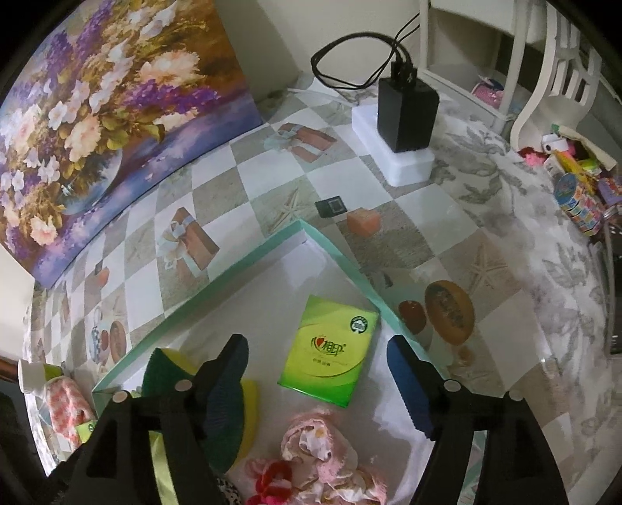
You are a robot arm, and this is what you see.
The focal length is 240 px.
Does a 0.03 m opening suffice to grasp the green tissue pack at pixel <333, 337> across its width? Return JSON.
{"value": false}
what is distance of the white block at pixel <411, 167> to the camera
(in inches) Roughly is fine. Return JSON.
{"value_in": 7}
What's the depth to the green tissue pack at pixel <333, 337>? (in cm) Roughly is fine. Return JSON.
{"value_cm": 14}
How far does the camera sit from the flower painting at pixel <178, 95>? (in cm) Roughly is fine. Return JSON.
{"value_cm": 20}
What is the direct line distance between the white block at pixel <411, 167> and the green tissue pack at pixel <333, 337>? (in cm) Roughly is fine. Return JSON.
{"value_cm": 16}
